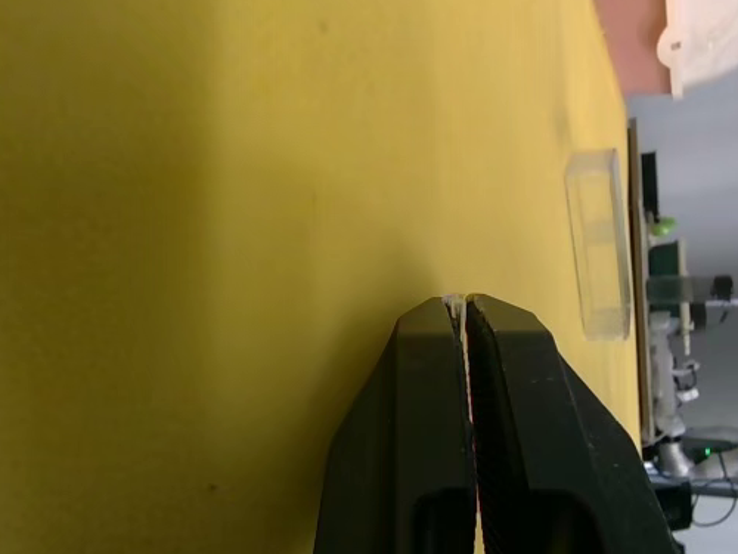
Operator: For the surface at [197, 225] and the surface at [360, 173], which is farther from the camera? Format: JSON
Robot: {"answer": "surface at [360, 173]"}
Operator: Please report the distance between the lens and the surface at [239, 350]. I need it in metres. Format: JSON
Robot: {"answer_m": 0.070}
Operator: Quick one: depth of the surface at [366, 195] (metres)? Format: JSON
Robot: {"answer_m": 0.094}
Operator: Depth of the surface at [140, 64] from the viewer (metres)? Format: JSON
Robot: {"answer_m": 0.062}
